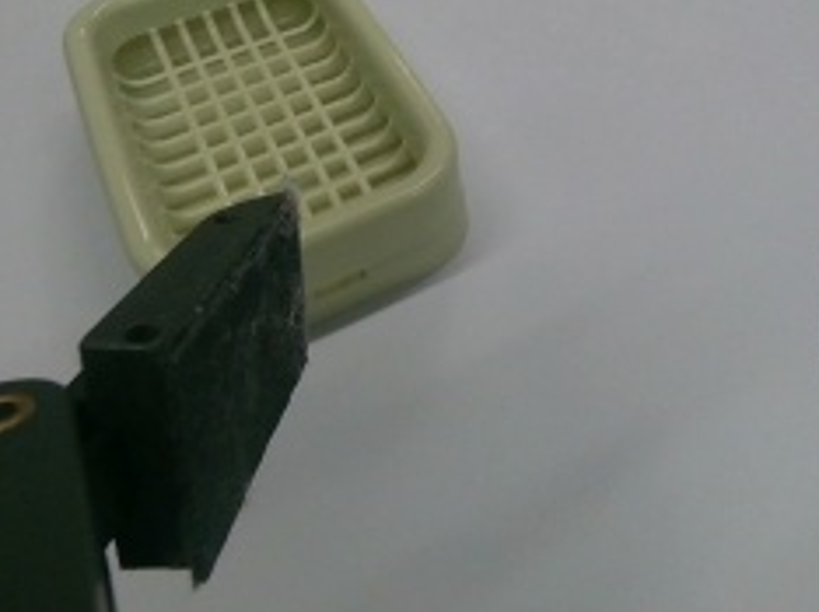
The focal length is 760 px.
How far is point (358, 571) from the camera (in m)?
0.161
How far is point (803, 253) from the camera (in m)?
0.211
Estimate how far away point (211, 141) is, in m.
0.225
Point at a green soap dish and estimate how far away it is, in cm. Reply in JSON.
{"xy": [264, 120], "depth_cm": 22.8}
